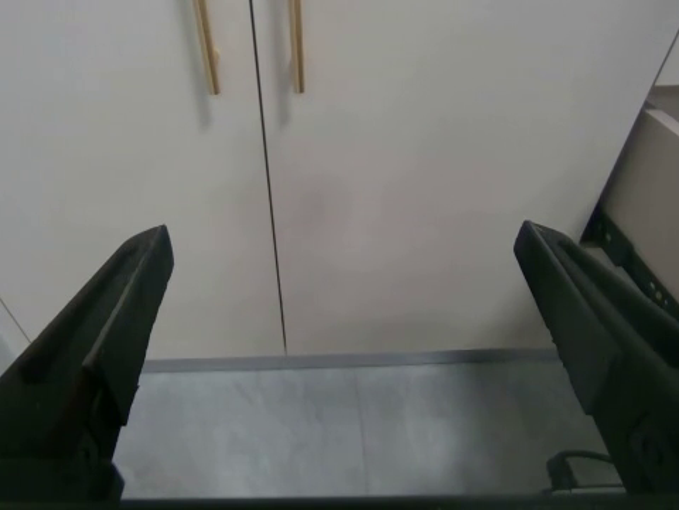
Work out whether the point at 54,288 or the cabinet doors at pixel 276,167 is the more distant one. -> the point at 54,288
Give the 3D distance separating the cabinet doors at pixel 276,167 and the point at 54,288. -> around 14.1 inches
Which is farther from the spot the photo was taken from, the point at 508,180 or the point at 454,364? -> the point at 454,364
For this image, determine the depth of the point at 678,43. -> around 18.5 inches
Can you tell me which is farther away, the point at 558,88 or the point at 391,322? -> the point at 391,322
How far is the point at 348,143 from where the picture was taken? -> around 20.0 inches
